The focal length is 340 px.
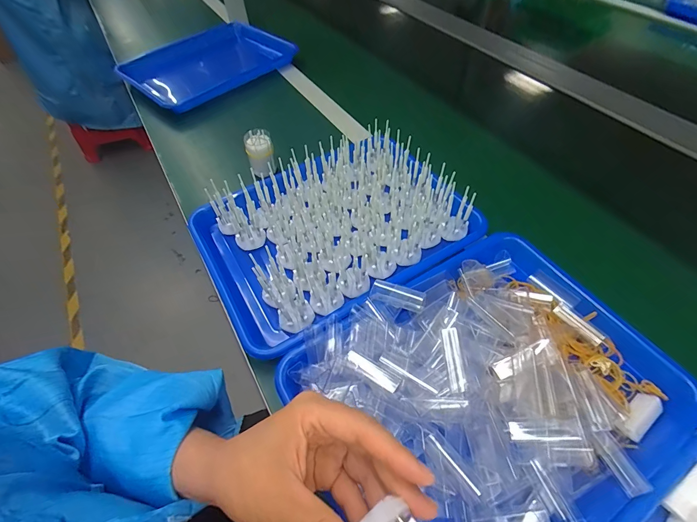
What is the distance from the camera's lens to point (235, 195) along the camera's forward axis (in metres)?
0.480

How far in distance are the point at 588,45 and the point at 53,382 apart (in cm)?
179.8

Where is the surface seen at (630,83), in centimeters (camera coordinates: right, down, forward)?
(109.9, -69.4, 132.1)

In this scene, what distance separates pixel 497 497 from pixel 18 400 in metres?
0.360

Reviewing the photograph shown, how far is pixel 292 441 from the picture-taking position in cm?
19.7

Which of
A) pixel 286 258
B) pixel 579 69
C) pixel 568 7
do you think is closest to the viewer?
pixel 286 258

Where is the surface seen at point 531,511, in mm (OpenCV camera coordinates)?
(141, 193, 261)

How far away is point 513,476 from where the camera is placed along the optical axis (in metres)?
0.269

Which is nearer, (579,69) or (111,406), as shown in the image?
(111,406)

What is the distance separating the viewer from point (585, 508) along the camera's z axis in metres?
0.258

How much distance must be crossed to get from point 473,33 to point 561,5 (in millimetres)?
306

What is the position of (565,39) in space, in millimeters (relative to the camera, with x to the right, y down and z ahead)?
(838, -858, 1308)

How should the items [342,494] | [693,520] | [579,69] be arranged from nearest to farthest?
[342,494] → [693,520] → [579,69]

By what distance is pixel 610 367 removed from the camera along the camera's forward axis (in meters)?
0.332

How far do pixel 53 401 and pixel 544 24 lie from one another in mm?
1764

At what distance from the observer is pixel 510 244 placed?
1.326ft

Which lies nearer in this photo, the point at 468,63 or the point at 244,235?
the point at 244,235

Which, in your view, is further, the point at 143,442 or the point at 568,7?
the point at 568,7

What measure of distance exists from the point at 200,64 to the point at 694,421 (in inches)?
43.02

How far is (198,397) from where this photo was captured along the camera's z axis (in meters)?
0.267

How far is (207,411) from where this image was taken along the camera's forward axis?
0.917ft

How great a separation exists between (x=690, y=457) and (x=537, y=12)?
5.164 ft

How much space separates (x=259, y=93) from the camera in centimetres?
71.9
